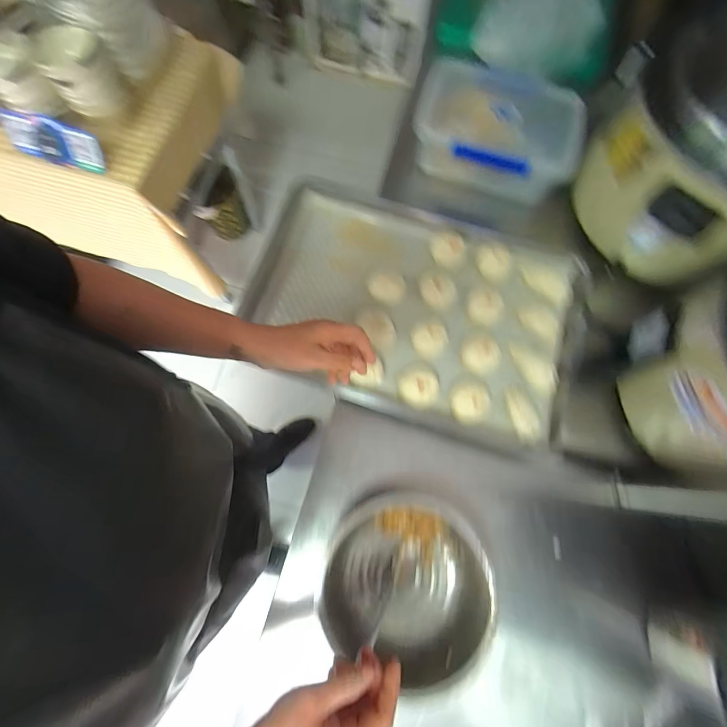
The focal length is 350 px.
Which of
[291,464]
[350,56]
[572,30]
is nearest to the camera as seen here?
[572,30]

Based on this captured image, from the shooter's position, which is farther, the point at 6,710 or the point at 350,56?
the point at 350,56

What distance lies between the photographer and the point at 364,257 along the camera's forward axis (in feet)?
2.271

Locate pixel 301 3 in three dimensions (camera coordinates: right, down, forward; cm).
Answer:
(-30.1, -174.4, 171.2)

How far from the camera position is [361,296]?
26.24 inches

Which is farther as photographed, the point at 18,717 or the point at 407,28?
the point at 407,28

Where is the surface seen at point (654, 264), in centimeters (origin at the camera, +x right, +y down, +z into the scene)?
(49.5, -16.8, 60.0)

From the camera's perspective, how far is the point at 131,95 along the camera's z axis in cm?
89.0

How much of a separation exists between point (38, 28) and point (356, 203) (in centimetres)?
79.4

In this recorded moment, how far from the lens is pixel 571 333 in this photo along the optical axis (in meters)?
0.672

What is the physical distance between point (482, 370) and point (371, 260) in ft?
0.971

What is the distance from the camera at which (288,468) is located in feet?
4.351

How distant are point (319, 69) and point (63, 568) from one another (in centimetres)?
241.3

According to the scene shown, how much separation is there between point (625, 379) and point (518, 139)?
1.680 feet

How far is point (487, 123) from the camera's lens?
702 mm

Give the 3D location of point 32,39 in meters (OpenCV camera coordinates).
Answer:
(-0.714, -0.699, 0.762)

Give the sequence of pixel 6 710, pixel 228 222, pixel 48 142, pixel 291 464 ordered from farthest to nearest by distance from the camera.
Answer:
pixel 228 222
pixel 291 464
pixel 48 142
pixel 6 710

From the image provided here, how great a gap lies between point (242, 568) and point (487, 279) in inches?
23.72

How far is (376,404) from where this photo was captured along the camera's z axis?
58.5cm

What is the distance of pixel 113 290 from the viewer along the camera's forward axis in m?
0.369

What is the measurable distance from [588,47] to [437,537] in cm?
106.1

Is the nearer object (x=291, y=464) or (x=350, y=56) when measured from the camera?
(x=291, y=464)

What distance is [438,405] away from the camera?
0.599 m
